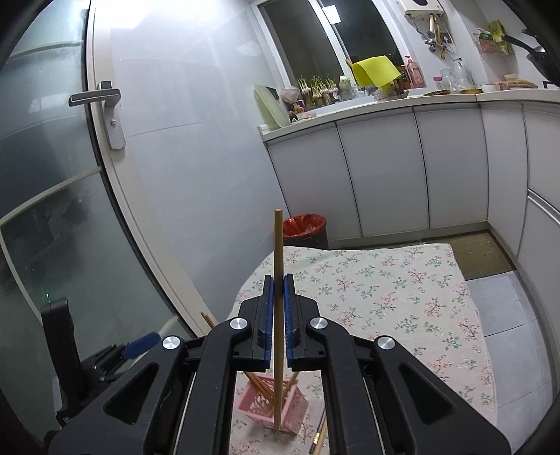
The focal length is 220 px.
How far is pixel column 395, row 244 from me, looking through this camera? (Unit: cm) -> 110.4
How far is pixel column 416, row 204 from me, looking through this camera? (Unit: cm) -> 96.0
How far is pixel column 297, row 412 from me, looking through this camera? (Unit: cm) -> 24.4
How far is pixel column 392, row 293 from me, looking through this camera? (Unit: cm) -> 45.6
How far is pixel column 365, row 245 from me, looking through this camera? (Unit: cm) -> 118.2
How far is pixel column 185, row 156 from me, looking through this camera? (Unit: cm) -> 65.2
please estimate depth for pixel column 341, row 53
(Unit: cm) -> 121.1
